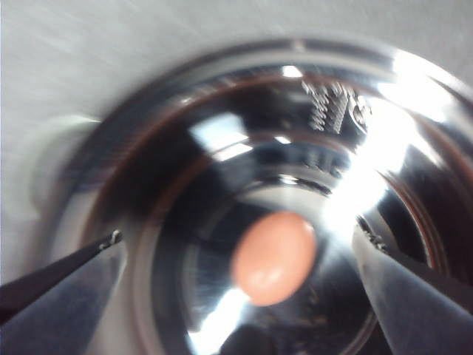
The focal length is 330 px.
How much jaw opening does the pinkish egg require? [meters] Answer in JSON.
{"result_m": 0.055}
